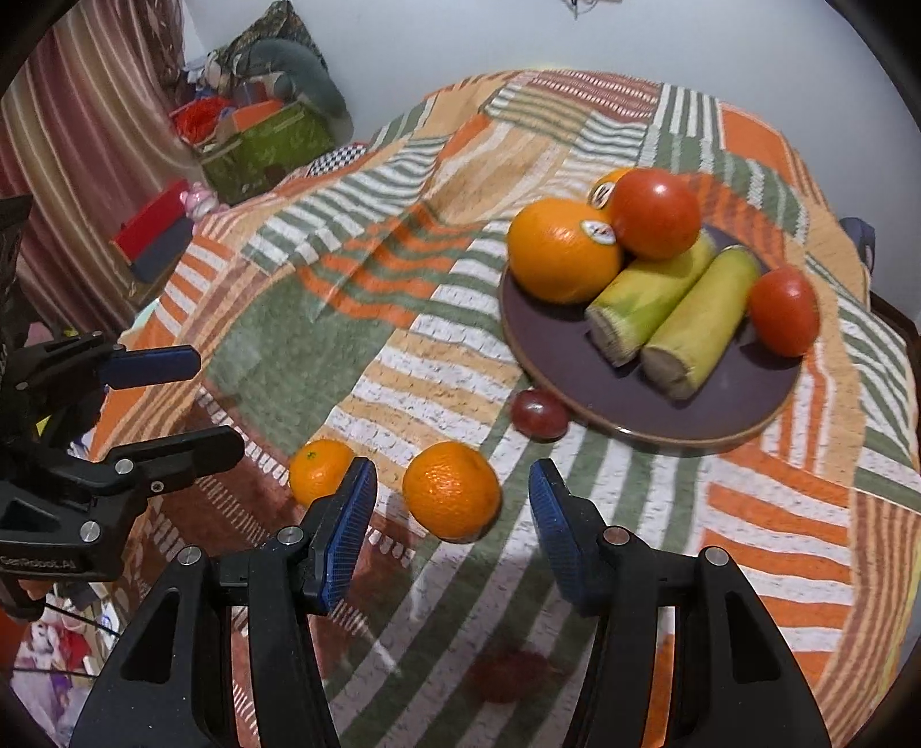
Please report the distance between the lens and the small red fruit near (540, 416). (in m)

0.151 m from the camera.

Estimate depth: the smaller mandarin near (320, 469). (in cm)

That's 13.8 cm.

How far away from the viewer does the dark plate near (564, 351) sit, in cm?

17.9 cm or so.

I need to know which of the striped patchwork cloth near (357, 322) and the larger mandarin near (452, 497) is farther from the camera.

That's the striped patchwork cloth.

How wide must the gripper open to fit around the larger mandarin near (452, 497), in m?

Something like 0.039 m.

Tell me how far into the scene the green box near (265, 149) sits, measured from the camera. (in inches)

Roughly 40.0 in.

